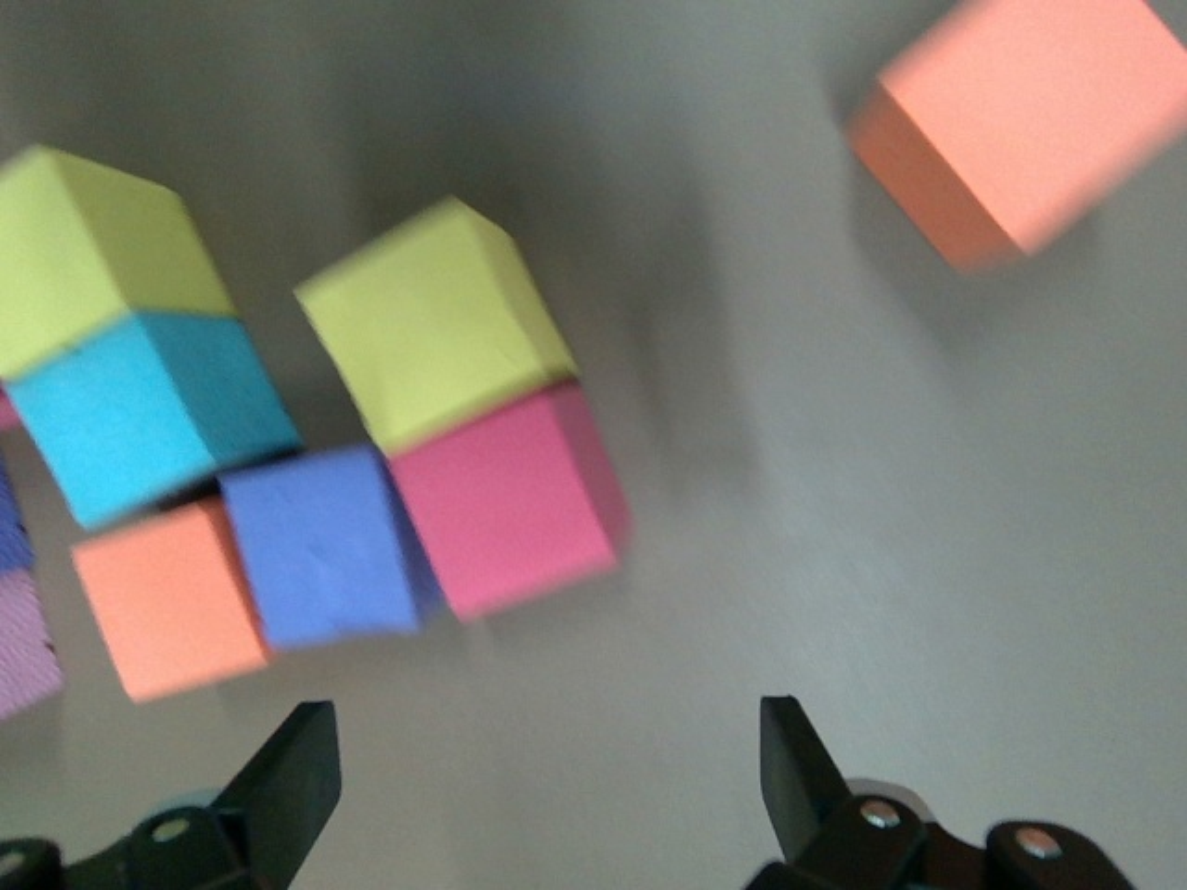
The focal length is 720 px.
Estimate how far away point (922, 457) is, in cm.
27.2
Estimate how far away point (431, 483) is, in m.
0.236
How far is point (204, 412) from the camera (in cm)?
25.4
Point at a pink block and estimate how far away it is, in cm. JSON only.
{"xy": [512, 495], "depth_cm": 23.2}
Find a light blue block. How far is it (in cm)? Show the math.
Location: (162, 403)
Edges: (109, 328), (190, 487)
Apparent size = √((190 − 109)² + (487 − 328)²) = 178 px
Physical size ≈ 6.0 cm
Distance from the camera = focal length × physical size ÷ apparent size = 720 × 6.0 ÷ 178 = 24.3 cm
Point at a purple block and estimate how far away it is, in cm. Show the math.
Location: (30, 675)
Edges: (31, 579), (31, 705)
Apparent size = 705 − 579 = 126 px
Physical size ≈ 5.7 cm
Distance from the camera = focal length × physical size ÷ apparent size = 720 × 5.7 ÷ 126 = 32.6 cm
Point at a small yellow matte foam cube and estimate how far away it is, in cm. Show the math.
Location: (101, 245)
Edges: (61, 153), (111, 322)
Apparent size = √((111 − 61)² + (322 − 153)²) = 176 px
Physical size ≈ 6.0 cm
Distance from the camera = focal length × physical size ÷ apparent size = 720 × 6.0 ÷ 176 = 24.5 cm
